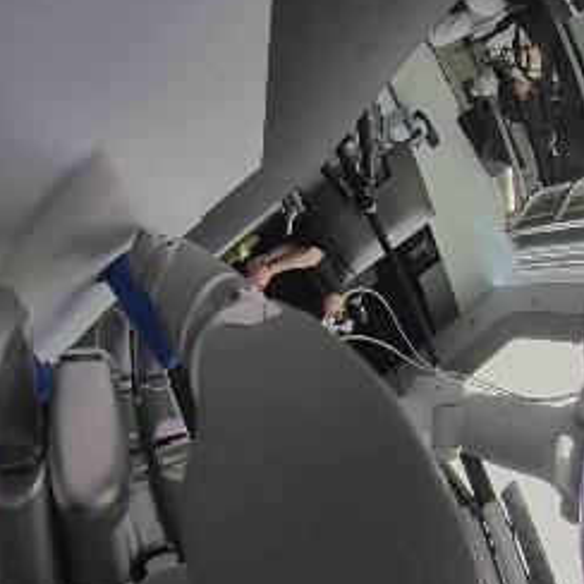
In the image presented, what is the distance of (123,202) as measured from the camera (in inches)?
3.83

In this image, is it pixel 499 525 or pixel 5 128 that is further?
pixel 499 525

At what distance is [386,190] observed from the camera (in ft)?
5.073

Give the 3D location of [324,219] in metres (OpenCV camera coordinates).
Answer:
(0.162, -0.288, 1.590)

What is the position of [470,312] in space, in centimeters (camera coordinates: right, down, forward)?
(189.8, 10.9, 319.6)

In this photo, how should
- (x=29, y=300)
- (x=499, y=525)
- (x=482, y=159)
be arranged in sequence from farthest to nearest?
(x=482, y=159)
(x=499, y=525)
(x=29, y=300)

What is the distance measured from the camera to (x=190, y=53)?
0.210 ft

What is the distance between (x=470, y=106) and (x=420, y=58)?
57.2 cm

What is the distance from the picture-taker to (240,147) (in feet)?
0.515

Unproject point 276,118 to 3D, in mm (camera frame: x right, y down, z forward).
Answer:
(-7, -80, 178)

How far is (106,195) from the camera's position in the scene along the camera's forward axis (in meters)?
0.083

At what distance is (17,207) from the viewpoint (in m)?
0.052

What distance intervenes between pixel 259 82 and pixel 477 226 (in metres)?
3.569

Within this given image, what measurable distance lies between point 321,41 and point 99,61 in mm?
103

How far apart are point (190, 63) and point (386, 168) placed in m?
1.607

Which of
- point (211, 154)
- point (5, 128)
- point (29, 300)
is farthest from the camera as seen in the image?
point (211, 154)

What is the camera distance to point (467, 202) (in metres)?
3.018

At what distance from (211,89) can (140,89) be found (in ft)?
0.095

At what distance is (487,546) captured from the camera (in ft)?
1.724

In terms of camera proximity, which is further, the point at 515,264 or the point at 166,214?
the point at 515,264

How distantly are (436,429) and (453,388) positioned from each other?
61 mm

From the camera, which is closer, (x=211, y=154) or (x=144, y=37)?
(x=144, y=37)

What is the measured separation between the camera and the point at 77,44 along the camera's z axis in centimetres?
3.8
